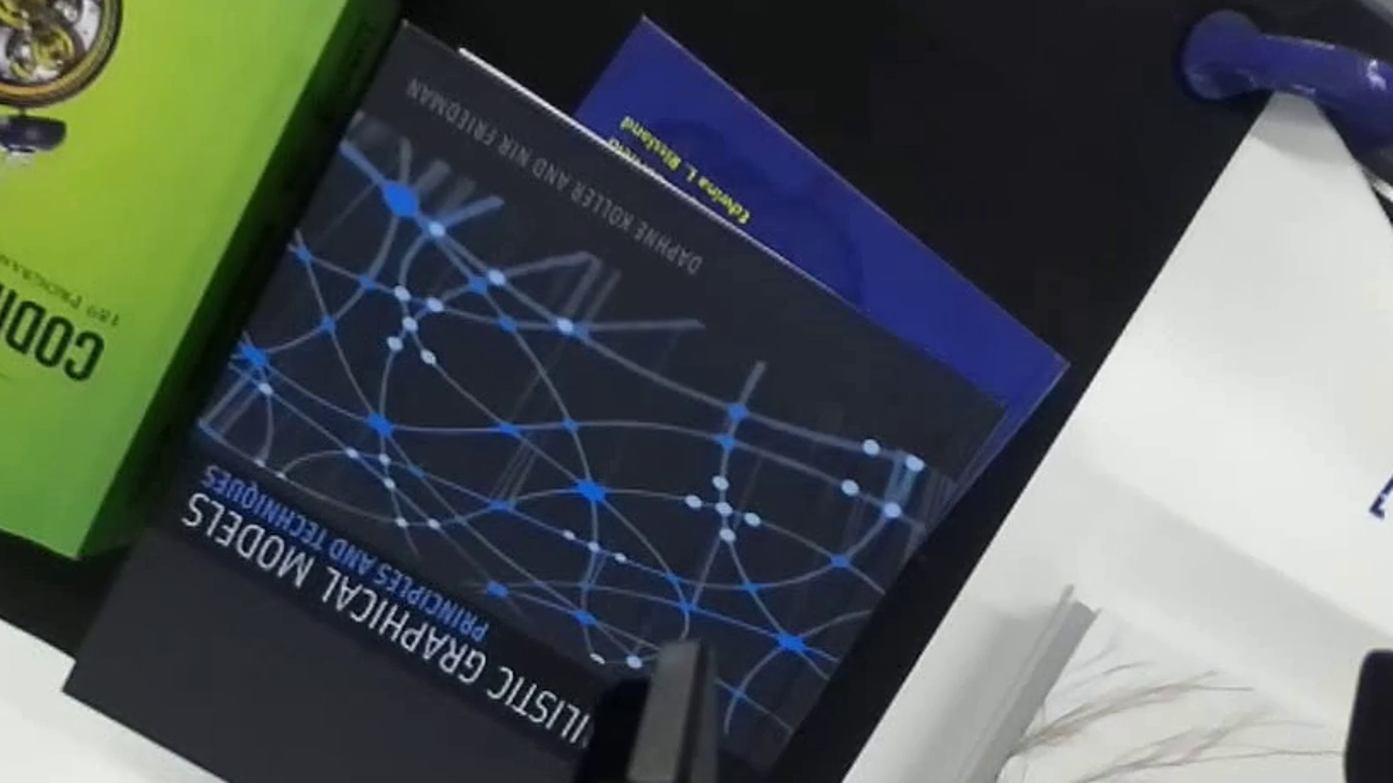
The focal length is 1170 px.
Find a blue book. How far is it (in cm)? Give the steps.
Pixel: (850, 252)
Endpoints: (603, 73), (1022, 422)
Size in pixels = √((1022 − 603)² + (422 − 73)²) = 545 px
Physical size ≈ 18.4 cm
Distance = focal length × physical size / size in pixels = 1170 × 18.4 / 545 = 39.5 cm
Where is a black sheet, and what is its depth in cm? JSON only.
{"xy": [1053, 82], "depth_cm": 42.1}
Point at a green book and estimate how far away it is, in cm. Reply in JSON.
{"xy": [28, 233], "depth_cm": 38.5}
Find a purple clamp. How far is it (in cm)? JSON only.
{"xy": [1303, 72], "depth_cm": 39.9}
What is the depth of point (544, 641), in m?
0.374
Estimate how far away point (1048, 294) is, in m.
0.436
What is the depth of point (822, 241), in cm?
39.7
